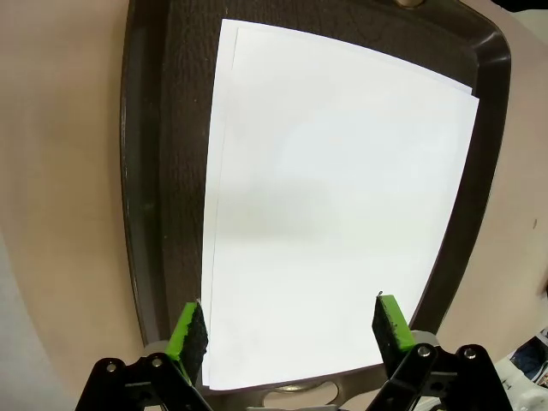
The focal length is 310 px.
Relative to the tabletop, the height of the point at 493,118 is 2.2 centimetres.
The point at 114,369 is 12.3 centimetres above the tabletop.
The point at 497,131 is 2.7 centimetres above the tabletop.
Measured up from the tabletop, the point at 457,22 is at 1.7 centimetres.
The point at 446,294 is 2.4 centimetres above the tabletop.
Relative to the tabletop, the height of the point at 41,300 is 0.0 centimetres.
